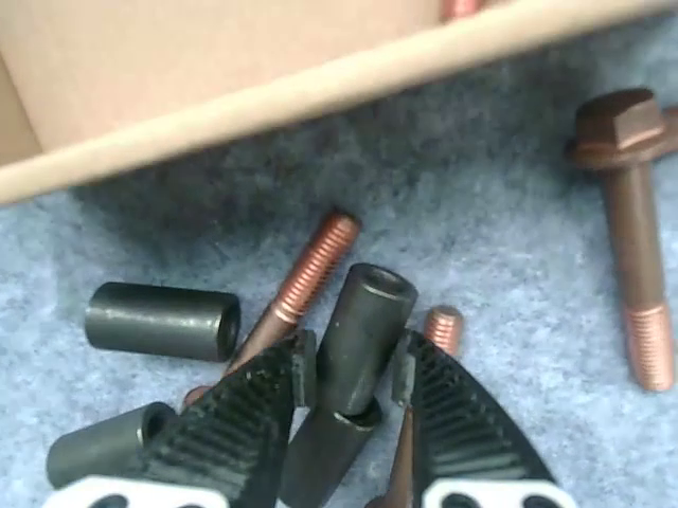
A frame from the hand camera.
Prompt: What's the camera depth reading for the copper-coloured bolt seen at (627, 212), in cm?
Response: 10.1

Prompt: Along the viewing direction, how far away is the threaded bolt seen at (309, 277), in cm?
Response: 11.8

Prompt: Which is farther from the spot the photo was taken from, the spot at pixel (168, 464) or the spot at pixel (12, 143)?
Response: spot at pixel (12, 143)

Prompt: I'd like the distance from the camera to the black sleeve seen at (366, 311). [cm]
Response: 11.2

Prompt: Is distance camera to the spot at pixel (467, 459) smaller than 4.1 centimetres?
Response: no

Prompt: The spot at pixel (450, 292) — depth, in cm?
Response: 12.4

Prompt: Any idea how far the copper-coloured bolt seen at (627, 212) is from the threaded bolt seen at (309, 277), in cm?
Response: 7.2

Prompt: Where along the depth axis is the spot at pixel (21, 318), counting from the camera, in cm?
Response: 13.8

